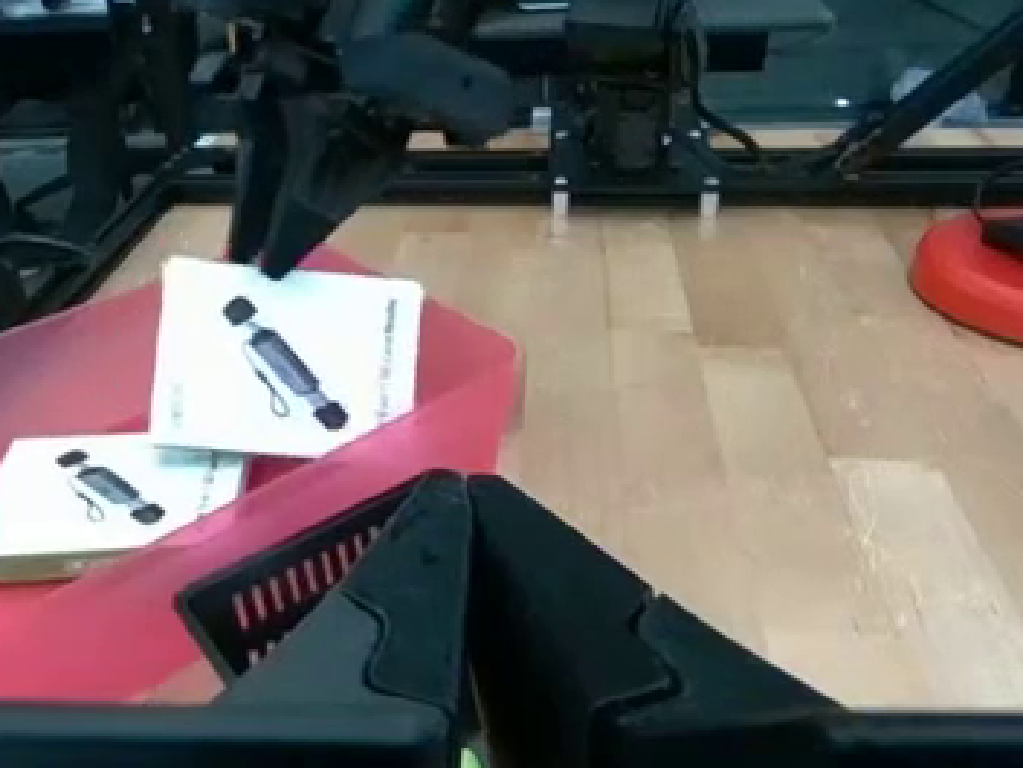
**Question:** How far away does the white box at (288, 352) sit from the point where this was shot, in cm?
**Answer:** roughly 42.3 cm

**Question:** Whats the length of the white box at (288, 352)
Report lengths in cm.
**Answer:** roughly 11.7 cm

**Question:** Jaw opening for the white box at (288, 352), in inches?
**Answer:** roughly 3.2 in

